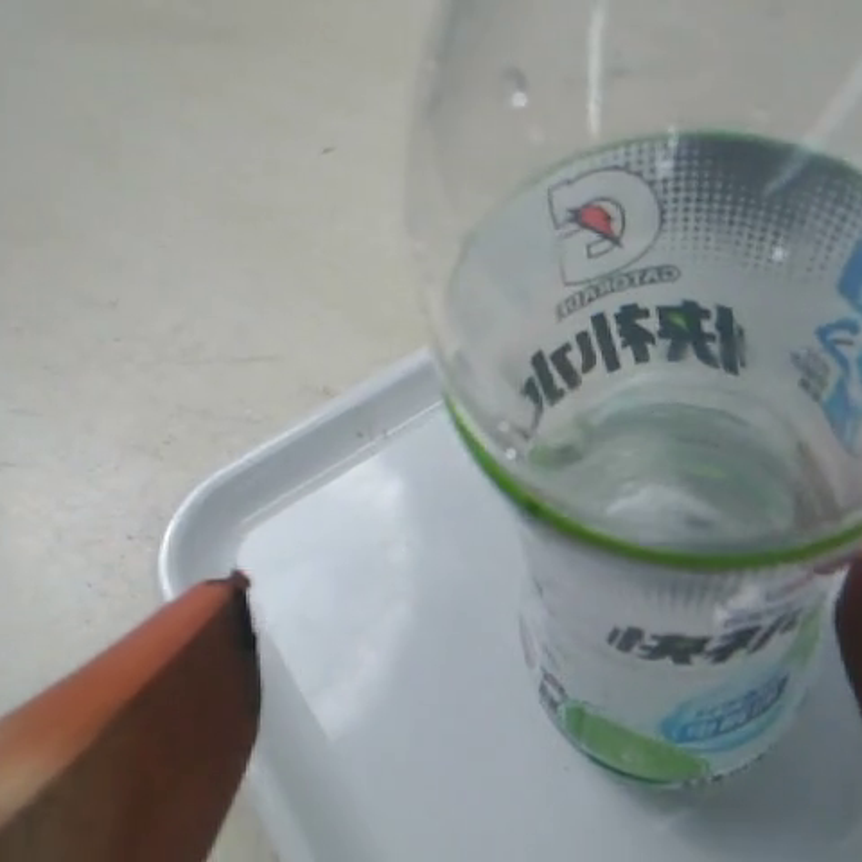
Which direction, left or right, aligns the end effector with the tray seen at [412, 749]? left
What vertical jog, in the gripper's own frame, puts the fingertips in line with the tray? down 3.4 in
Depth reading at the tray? 8.7 in
